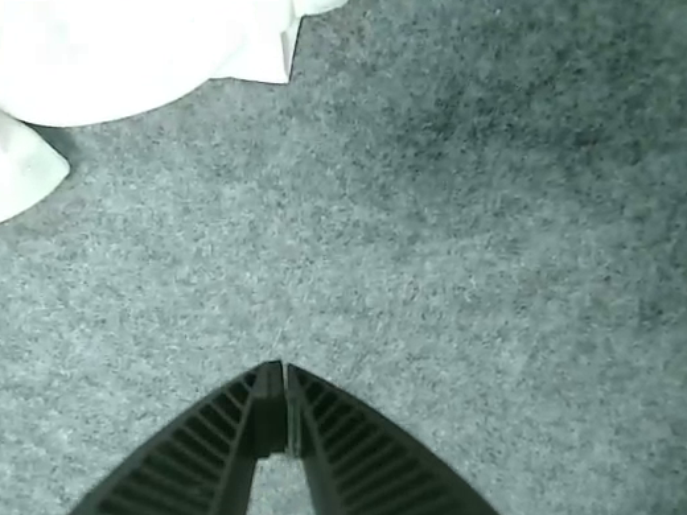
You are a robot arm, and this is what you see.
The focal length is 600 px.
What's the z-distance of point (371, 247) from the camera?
~7.8 inches
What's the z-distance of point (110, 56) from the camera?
~6.5 inches
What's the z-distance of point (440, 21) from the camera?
~7.0 inches
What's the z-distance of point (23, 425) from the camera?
~8.6 inches
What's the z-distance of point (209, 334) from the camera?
~8.2 inches
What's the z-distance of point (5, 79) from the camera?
~6.5 inches
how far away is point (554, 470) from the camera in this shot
~8.7 inches
